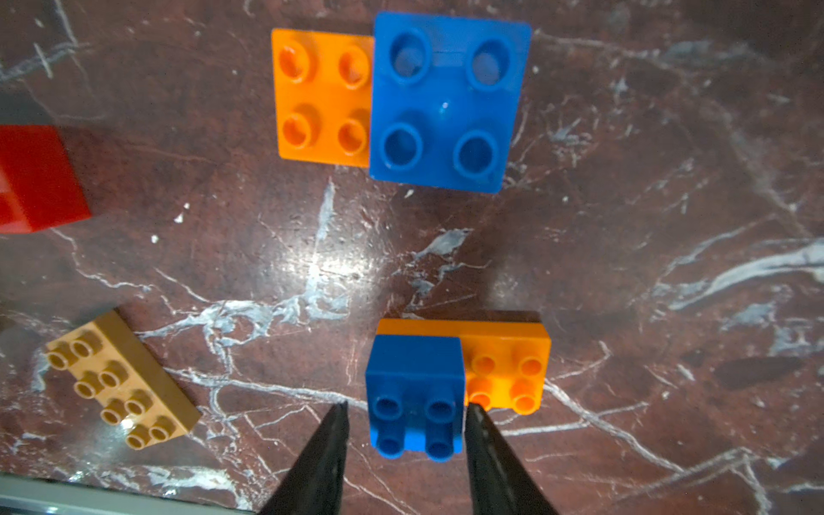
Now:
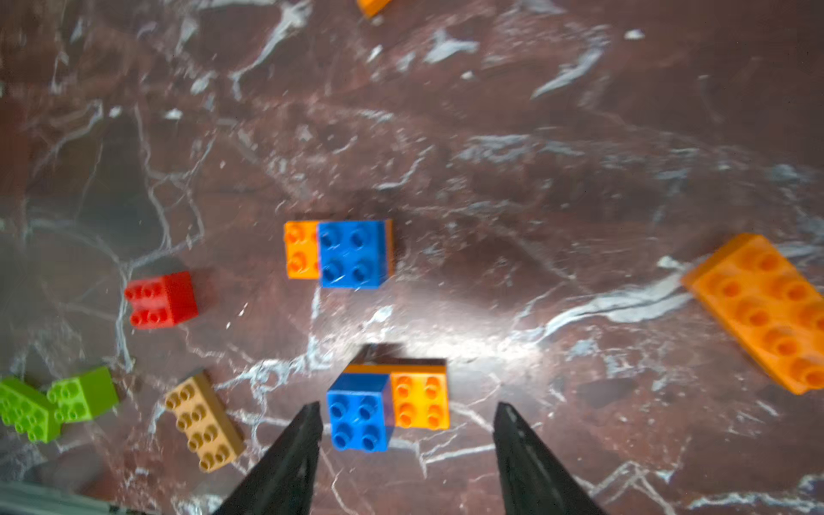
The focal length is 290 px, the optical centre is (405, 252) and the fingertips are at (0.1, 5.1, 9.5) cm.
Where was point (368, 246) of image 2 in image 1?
[511, 84]
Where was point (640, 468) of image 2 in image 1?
[750, 454]
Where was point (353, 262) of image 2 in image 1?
[465, 122]
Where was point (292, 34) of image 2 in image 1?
out of view
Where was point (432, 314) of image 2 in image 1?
[535, 249]
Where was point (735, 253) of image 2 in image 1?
out of view
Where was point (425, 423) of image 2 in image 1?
[510, 404]
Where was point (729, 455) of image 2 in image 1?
out of view
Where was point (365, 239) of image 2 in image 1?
[510, 65]
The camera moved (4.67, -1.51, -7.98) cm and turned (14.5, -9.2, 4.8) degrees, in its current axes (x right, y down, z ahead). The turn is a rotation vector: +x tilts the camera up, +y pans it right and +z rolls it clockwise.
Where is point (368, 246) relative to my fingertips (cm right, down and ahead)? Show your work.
Same point in image 1: (511, 84)
Lens distortion: small
Corrected for the turn = (511, 84) rotated by (-14.5, 9.2, -4.8) degrees = (541, 154)
Shift in x = 541 − 368 = 173 px
Pixels from centre = 541 − 405 = 136 px
Depth = (focal length × move right − pixels from centre × move ahead) ÷ shift = (290 × 4.67 − 136 × (-7.98)) ÷ 173 = (1354.3 − (-1085.28)) ÷ 173 = 2439.58 ÷ 173 = 14.1 cm
Right of the camera = (x − centre x) × depth ÷ focal length = (368 − 405) × 14.1 ÷ 290 = -1.8 cm
Down from the camera = (y − centre y) × depth ÷ focal length = (246 − 252) × 14.1 ÷ 290 = -0.3 cm
From the fingertips = (right, down, depth) − fingertips = (-1.8, -0.3, 14.1) − (0.1, 5.1, 9.5) = (-1.9, -5.4, 4.6) cm
Between the fingers? no
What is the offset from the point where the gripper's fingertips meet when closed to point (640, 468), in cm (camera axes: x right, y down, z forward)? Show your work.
Same point in image 1: (750, 454)
Lens distortion: small
Corrected for the turn = (750, 454) rotated by (-14.5, 9.2, -4.8) degrees = (1071, 634)
Shift in x = 1071 − 640 = 431 px
Pixels from centre = 1071 − 405 = 666 px
Depth = (focal length × move right − pixels from centre × move ahead) ÷ shift = (290 × 4.67 − 666 × (-7.98)) ÷ 431 = (1354.3 − (-5314.68)) ÷ 431 = 6668.98 ÷ 431 = 15.5 cm
Right of the camera ≈ 12.6 cm
Down from the camera ≈ 10.8 cm
From the fingertips = (right, down, depth) − fingertips = (12.6, 10.8, 15.5) − (0.1, 5.1, 9.5) = (12.5, 5.7, 6.0) cm
Between the fingers? no
